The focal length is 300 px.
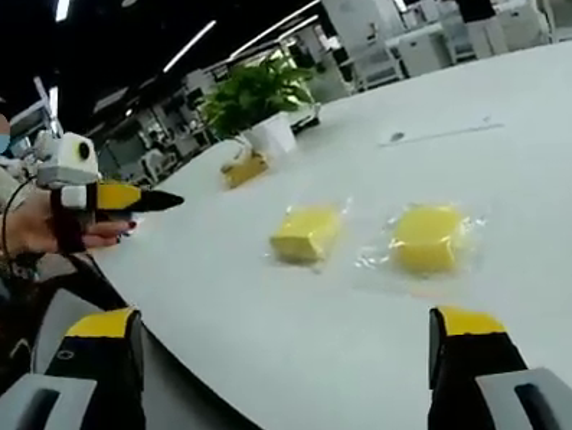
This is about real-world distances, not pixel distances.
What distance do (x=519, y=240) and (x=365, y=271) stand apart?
18.7cm

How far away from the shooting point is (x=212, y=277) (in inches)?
20.80

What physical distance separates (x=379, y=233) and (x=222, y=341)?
10.06 inches

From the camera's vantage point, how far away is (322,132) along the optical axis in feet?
3.288

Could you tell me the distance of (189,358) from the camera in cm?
36.6

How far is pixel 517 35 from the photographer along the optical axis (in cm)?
185.7

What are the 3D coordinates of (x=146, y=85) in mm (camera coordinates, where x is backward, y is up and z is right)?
(-5421, 2607, -2919)

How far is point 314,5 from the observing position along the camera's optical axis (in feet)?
16.332

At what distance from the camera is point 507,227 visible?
0.911 feet

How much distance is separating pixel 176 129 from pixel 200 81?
1119 mm

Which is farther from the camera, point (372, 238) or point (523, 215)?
point (372, 238)

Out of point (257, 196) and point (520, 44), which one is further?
point (520, 44)

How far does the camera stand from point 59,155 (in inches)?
11.07

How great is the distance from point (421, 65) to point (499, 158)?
3.015m

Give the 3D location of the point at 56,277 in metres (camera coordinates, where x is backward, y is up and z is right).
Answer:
(-1.062, -0.315, -1.017)

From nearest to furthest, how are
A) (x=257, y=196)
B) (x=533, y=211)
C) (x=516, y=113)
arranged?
(x=533, y=211) < (x=516, y=113) < (x=257, y=196)

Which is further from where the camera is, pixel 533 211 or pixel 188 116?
pixel 188 116

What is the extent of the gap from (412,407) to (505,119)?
52.9 cm

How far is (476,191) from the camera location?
35.8cm

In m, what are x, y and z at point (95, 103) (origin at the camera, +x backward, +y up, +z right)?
(-4.884, 2.109, -3.796)

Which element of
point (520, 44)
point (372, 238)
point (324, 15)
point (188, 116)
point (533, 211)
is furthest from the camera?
point (188, 116)

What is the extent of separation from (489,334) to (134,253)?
3.258 ft

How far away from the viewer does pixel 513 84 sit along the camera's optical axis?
1.778ft
